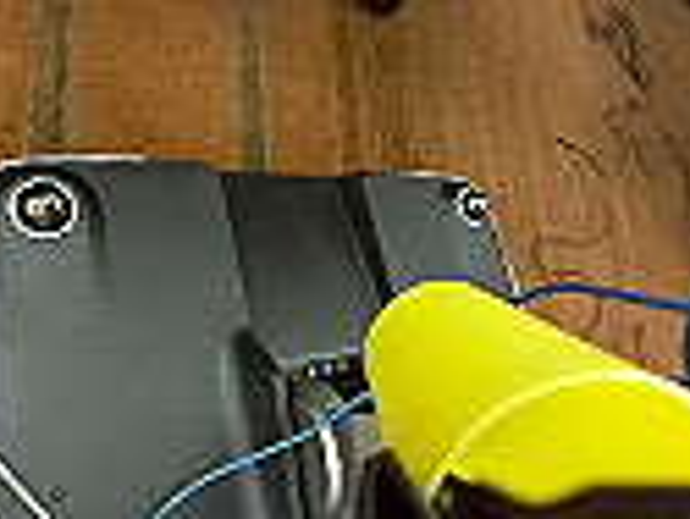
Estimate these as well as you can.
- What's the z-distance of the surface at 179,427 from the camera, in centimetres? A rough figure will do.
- around 41 centimetres
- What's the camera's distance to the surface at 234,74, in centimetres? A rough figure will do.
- around 89 centimetres
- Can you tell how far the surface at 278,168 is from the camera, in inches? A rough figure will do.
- around 35 inches
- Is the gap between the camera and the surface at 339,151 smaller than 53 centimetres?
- no
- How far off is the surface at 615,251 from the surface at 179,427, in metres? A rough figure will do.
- around 1.42 metres
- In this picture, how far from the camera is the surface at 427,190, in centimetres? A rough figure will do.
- around 70 centimetres
